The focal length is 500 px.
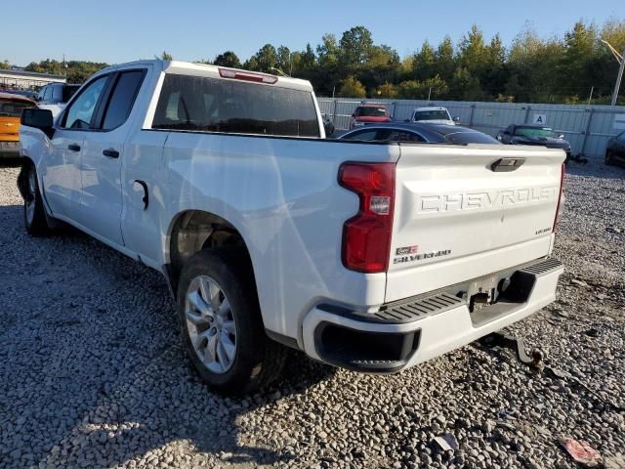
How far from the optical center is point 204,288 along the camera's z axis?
3.02m

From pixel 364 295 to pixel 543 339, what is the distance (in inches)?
99.0

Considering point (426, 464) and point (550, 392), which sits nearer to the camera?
point (426, 464)

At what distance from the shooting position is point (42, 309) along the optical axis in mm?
4070

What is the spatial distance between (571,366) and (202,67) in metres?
3.60

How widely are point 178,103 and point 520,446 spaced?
3.29m

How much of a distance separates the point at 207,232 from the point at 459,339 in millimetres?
1833

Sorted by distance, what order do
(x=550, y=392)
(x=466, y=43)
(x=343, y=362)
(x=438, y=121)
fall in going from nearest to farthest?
(x=343, y=362) → (x=550, y=392) → (x=438, y=121) → (x=466, y=43)

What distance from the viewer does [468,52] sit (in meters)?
76.9

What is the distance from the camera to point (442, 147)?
2400mm

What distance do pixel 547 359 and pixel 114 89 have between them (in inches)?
161

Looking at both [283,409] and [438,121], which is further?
[438,121]

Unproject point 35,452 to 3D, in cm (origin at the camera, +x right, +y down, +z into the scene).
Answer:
(-135, 106, 245)

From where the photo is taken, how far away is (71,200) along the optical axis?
15.9 feet

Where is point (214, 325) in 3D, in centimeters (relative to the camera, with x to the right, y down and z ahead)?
(-58, 54, 298)

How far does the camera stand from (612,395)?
329cm

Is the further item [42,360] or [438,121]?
[438,121]

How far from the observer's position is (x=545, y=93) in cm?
5759

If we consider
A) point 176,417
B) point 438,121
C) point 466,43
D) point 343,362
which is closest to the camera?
point 343,362

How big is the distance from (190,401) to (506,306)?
6.44 ft

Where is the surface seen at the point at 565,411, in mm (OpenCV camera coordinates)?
(1547, 1082, 3074)

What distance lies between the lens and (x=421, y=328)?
227 centimetres

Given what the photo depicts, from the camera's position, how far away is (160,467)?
2.40 metres
